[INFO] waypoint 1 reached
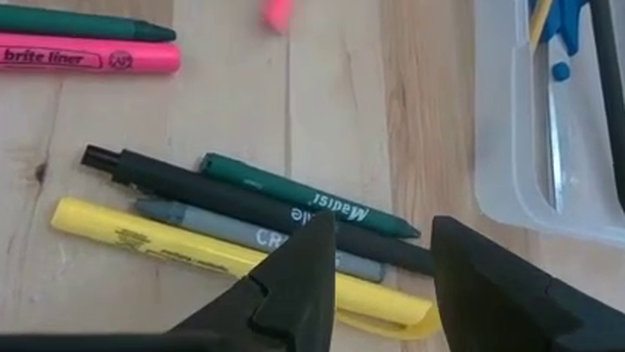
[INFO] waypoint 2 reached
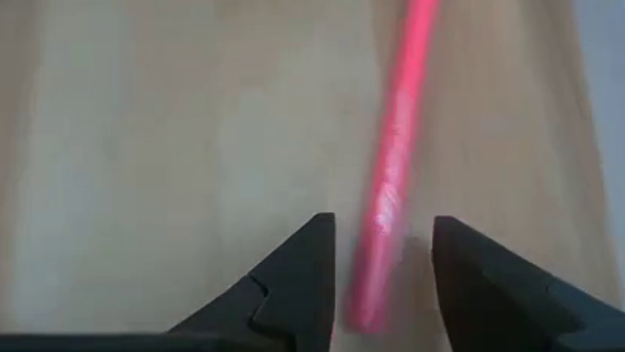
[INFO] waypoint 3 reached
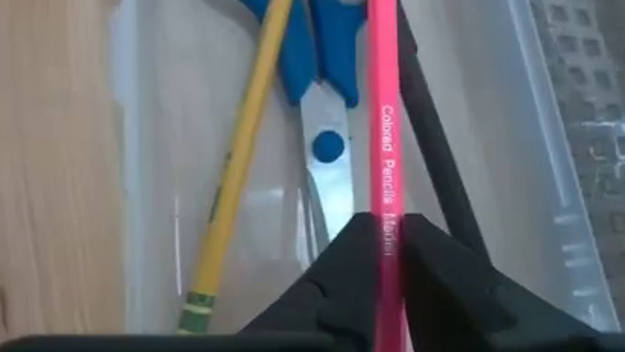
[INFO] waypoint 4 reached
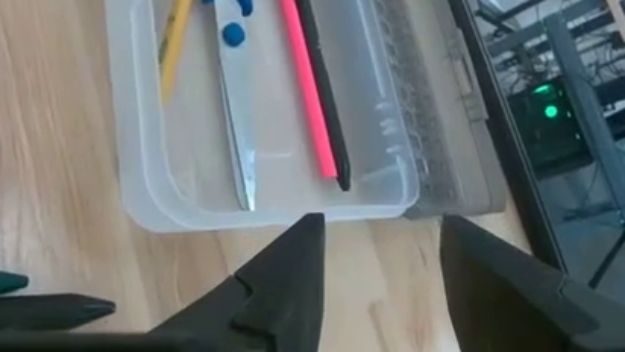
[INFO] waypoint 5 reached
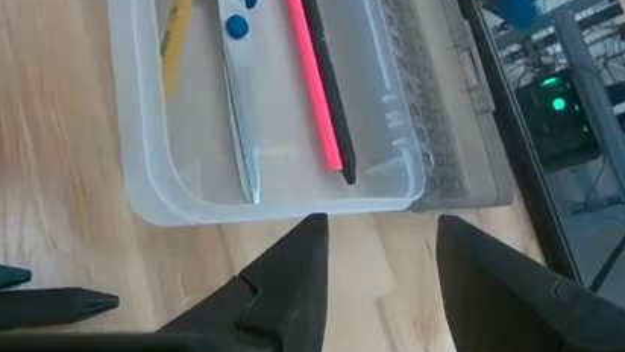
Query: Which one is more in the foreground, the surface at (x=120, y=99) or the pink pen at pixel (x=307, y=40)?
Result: the surface at (x=120, y=99)
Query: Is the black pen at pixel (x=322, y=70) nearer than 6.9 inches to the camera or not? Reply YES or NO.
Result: NO
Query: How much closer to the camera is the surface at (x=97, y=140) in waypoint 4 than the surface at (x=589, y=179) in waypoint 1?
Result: 3.2 inches
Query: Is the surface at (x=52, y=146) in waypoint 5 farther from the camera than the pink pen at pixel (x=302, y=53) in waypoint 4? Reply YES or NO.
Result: NO
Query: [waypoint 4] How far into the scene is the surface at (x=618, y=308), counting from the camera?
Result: approx. 2.5 inches
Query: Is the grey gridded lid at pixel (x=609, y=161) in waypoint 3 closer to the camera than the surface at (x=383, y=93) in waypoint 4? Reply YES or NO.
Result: YES
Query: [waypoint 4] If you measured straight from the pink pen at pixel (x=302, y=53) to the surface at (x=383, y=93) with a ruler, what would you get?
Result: approx. 1.8 inches
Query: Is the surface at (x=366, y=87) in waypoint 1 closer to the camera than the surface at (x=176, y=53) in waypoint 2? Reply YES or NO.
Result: NO
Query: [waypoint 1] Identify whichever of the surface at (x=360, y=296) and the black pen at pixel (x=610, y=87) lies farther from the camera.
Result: the black pen at pixel (x=610, y=87)
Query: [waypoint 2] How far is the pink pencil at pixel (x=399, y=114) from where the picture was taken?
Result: approx. 4.9 inches
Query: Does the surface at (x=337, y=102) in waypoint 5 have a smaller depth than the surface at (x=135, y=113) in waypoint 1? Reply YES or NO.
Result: NO
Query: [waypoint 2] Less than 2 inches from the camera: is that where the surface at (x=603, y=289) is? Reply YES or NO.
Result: NO
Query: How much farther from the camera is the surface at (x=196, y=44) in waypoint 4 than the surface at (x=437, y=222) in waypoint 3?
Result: 1.5 inches
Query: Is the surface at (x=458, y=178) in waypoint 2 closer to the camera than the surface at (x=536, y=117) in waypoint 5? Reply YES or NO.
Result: YES
